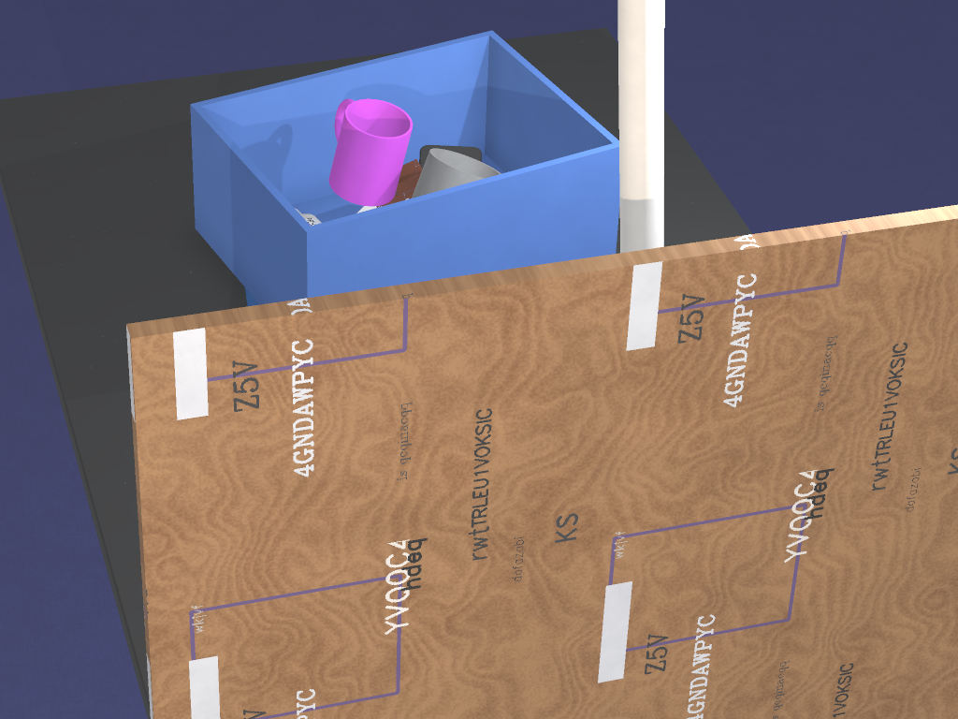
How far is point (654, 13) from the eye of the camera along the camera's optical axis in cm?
212.3

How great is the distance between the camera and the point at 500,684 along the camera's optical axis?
7.396ft

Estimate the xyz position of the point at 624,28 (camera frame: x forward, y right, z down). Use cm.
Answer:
(213.7, 12.7, -28.8)

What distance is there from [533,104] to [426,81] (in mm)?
139

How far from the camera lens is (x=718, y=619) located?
7.511 ft

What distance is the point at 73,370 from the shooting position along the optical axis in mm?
2686

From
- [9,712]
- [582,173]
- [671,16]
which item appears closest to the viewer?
[582,173]

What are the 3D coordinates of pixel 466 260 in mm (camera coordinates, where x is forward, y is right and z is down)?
(2748, -14, -110)

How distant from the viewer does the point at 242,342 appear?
1.942 m

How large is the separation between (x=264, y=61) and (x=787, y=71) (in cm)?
96.9

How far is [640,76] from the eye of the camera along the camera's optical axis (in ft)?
7.083

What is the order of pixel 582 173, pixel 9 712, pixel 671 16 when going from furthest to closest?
pixel 671 16
pixel 9 712
pixel 582 173

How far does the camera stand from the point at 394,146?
2.774 meters

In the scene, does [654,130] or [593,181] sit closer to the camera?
[654,130]

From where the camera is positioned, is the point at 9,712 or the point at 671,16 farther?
the point at 671,16

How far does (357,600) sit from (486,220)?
703mm

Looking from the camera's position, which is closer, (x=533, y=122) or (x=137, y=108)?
(x=533, y=122)

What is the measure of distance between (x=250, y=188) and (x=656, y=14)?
730 mm

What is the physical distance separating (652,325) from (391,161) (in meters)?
0.794

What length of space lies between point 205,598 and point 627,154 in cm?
55.0

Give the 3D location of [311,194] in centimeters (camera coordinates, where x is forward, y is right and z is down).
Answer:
(296.5, -20.3, -19.9)

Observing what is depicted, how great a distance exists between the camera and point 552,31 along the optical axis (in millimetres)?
4653

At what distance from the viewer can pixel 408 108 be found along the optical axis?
116.91 inches
